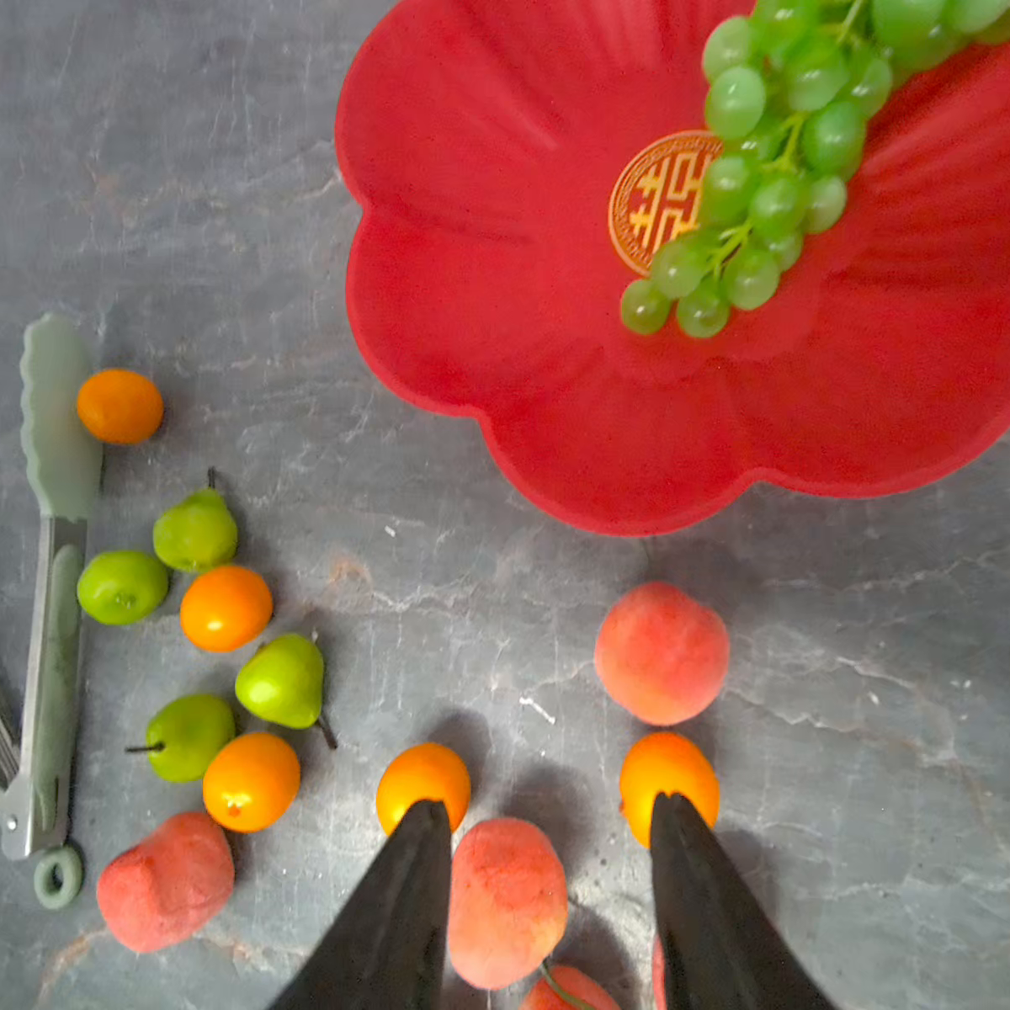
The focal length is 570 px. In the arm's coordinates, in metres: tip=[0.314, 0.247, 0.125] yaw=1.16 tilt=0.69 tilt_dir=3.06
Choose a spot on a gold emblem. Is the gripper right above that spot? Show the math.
Gold emblem: pixel (657, 187)
Where the gripper would land: (635, 713)
Offset right in the picture ~ 0.013 m
Offset up in the picture ~ 0.192 m
Picture right, in the arm's axes = (cos(yaw), sin(yaw)) = (cos(1.16), sin(1.16)) = (0.399, 0.917)
Picture up, in the arm's axes = (-sin(yaw), cos(yaw)) = (-0.917, 0.399)
Move = offset right * picture right + offset up * picture up = 0.013 * (0.399, 0.917) + 0.192 * (-0.917, 0.399) = (-0.171, 0.089) m
Goal = tip + move = (0.314, 0.247) + (-0.171, 0.089) = (0.143, 0.336) m
Length of the move = sqrt((-0.171)**2 + 0.089**2) = 0.193 m
Lined up (within 0.02 m)? 0.193 >= 0.02, so no
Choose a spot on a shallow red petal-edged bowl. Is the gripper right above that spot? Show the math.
Shallow red petal-edged bowl: pixel (859, 387)
Where the gripper would land: (635, 713)
Offset right in the picture ~ 0.076 m
Offset up in the picture ~ 0.100 m
Picture right, in the arm's axes = (cos(yaw), sin(yaw)) = (cos(1.16), sin(1.16)) = (0.399, 0.917)
Picture up, in the arm's axes = (-sin(yaw), cos(yaw)) = (-0.917, 0.399)
Move = offset right * picture right + offset up * picture up = 0.076 * (0.399, 0.917) + 0.100 * (-0.917, 0.399) = (-0.061, 0.110) m
Goal = tip + move = (0.314, 0.247) + (-0.061, 0.110) = (0.253, 0.357) m
Length of the move = sqrt((-0.061)**2 + 0.110**2) = 0.126 m
Lined up (within 0.02 m)? 0.126 >= 0.02, so no
